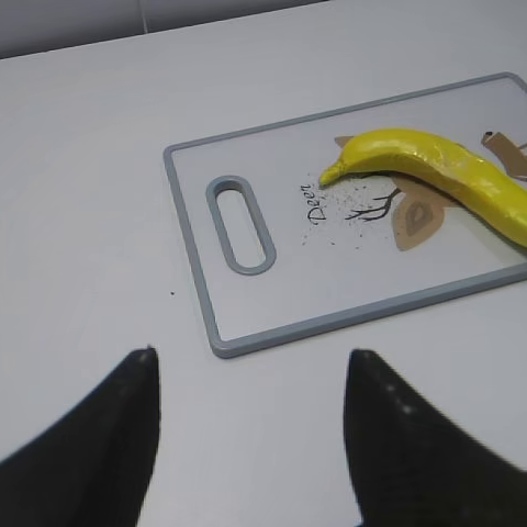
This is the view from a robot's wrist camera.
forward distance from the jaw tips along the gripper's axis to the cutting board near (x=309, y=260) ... 284 mm
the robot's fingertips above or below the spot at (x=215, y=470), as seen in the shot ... above
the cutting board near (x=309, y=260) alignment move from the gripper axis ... right: 48 mm, then down: 83 mm
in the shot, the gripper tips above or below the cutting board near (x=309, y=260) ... below
